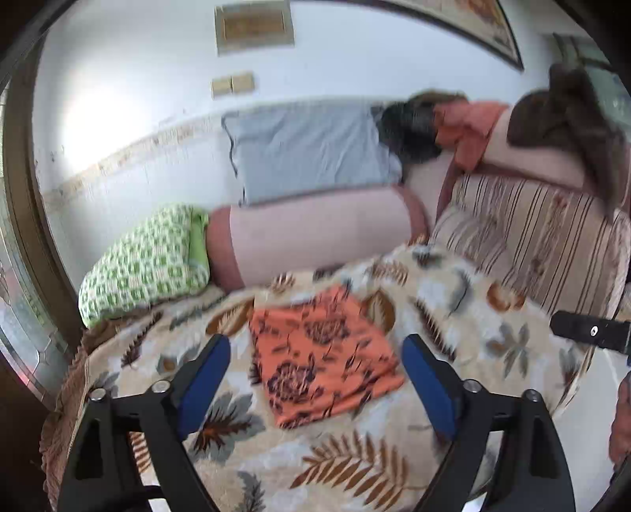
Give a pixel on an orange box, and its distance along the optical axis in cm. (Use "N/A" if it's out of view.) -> N/A
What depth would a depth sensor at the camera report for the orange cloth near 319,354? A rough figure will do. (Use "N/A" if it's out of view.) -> 42 centimetres
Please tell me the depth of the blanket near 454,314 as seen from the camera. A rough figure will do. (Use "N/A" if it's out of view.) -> 51 centimetres
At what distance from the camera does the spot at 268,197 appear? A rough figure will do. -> 82 centimetres
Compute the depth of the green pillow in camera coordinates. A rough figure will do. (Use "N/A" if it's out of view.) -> 60 centimetres
